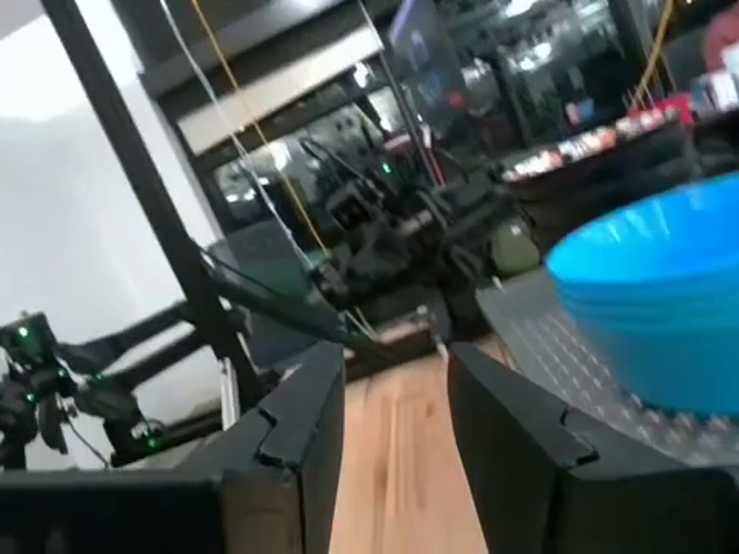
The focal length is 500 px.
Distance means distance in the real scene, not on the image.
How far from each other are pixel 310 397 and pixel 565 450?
0.04 meters

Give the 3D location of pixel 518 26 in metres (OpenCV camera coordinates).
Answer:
(0.796, -1.345, 2.724)

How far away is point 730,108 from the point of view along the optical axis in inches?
92.44

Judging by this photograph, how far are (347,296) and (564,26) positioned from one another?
8.875ft

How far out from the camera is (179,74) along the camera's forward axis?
2.86 meters

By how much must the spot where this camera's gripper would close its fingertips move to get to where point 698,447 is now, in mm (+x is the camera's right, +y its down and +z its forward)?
(111, 42, 73)

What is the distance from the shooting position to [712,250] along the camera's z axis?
0.26 meters

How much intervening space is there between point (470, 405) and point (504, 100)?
2945mm

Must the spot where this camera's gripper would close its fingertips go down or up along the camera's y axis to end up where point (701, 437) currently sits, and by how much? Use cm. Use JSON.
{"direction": "down", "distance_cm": 4.0}

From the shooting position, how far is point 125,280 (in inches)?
76.12

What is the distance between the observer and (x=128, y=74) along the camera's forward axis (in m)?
2.82

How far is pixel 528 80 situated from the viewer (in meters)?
2.75

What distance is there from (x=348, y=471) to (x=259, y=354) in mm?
332

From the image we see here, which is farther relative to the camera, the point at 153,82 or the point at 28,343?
the point at 153,82

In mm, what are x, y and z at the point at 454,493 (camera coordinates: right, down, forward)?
(74, 188, 437)

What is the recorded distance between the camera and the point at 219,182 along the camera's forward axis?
3005 millimetres

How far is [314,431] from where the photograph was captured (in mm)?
67

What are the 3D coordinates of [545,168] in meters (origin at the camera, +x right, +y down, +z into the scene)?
(0.116, -0.071, 0.335)

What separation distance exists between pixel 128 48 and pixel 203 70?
454mm

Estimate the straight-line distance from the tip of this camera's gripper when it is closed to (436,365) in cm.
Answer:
61.6

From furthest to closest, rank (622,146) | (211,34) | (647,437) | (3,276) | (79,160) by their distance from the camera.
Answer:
(211,34)
(79,160)
(3,276)
(622,146)
(647,437)

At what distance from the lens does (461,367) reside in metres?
0.09

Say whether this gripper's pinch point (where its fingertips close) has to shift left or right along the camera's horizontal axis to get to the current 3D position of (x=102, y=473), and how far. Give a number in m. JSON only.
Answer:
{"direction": "left", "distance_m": 0.026}

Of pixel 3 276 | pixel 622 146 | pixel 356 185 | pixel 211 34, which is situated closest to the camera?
pixel 622 146

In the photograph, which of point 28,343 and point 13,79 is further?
point 13,79

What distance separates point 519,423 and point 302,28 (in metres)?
3.11

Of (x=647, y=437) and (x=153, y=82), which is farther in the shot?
(x=153, y=82)
